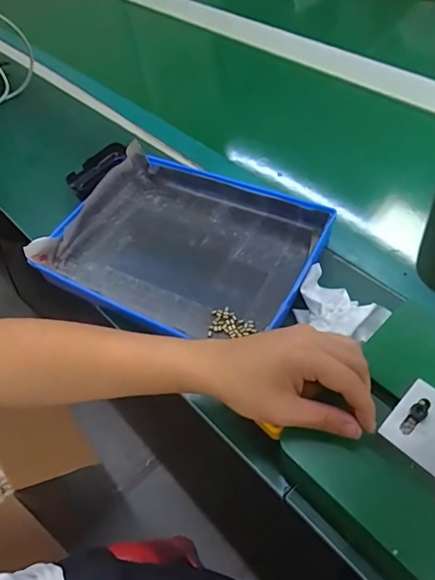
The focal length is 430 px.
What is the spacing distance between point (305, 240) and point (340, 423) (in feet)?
0.912

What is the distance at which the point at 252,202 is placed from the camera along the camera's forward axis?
0.584 metres

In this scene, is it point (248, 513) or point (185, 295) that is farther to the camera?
point (248, 513)

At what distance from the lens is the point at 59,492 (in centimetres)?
85.7

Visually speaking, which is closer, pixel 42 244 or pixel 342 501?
pixel 342 501

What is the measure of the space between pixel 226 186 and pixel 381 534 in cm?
44.5

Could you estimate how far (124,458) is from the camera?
1.145 metres

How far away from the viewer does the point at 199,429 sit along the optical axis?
1.160 m

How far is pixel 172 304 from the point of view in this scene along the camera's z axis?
1.675 ft

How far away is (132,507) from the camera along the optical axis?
3.632 ft

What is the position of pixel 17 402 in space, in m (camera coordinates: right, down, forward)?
(-0.174, 0.098, 0.372)

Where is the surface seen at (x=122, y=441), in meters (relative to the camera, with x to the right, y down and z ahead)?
(-0.255, 0.407, 1.151)

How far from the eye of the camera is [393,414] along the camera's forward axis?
1.108 feet

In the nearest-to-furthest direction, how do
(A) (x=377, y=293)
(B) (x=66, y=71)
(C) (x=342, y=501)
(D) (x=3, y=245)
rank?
(C) (x=342, y=501) < (A) (x=377, y=293) < (B) (x=66, y=71) < (D) (x=3, y=245)

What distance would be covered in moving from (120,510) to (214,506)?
24.2cm

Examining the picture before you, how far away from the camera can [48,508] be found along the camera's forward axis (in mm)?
846

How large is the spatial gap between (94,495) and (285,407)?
2.562 ft

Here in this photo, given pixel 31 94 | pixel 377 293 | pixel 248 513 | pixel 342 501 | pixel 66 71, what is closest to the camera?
pixel 342 501

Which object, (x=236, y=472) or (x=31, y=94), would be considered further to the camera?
(x=236, y=472)

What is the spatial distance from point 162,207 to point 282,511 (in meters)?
0.856

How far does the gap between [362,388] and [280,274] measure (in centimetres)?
22.9

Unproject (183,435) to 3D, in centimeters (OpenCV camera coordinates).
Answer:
(-9.2, 39.5, 115.8)

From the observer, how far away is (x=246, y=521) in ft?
3.569
